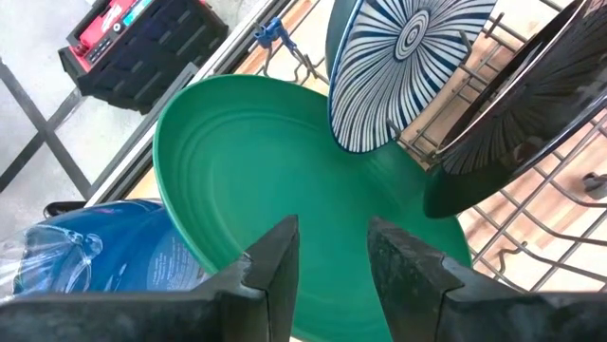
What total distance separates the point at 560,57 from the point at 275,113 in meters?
0.190

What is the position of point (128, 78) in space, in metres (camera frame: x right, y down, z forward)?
(-0.666, -0.358, 1.141)

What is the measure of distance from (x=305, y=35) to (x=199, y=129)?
23.8 centimetres

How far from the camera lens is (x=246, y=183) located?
220 mm

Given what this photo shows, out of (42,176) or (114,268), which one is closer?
(114,268)

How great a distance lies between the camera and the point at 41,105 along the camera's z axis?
1.562 m

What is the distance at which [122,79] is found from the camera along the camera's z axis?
3.705 ft

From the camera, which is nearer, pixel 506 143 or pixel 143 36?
pixel 506 143

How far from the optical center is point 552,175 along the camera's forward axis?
1.021ft

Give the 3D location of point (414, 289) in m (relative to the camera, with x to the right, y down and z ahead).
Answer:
(0.025, 0.026, 0.069)

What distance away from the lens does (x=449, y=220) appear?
0.850 feet

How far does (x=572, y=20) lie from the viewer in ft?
0.527

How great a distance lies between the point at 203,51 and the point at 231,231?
1284 millimetres

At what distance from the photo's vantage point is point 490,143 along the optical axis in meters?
0.186

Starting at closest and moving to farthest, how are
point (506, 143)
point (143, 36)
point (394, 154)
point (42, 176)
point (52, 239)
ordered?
point (506, 143) → point (52, 239) → point (394, 154) → point (143, 36) → point (42, 176)

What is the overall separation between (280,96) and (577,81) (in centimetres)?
19.6

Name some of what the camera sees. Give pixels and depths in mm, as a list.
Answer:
- green plate (257,161): 237 mm

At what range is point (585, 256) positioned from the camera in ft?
1.008
